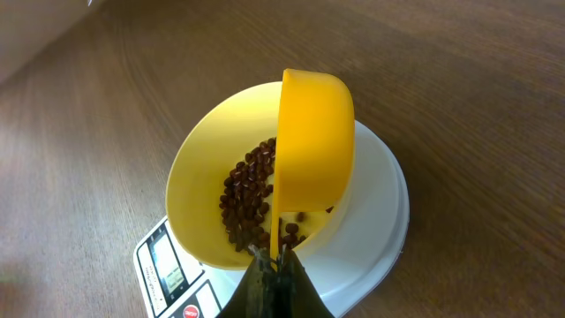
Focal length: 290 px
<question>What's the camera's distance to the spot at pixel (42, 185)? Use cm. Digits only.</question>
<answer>40.3</answer>
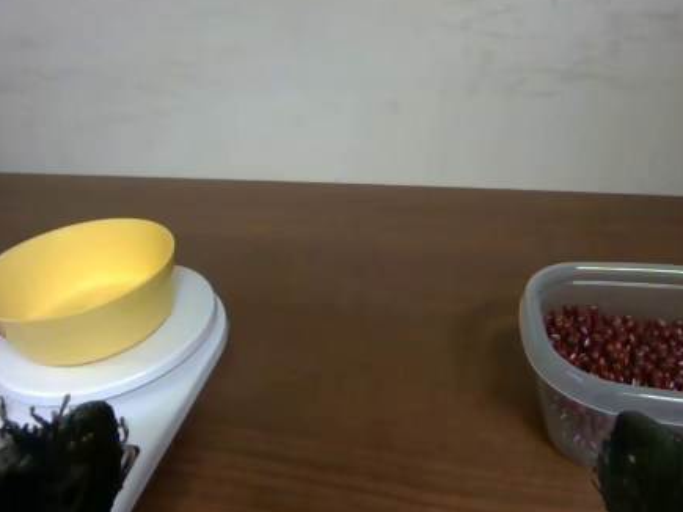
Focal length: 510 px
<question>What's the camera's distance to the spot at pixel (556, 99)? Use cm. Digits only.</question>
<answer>54.0</answer>
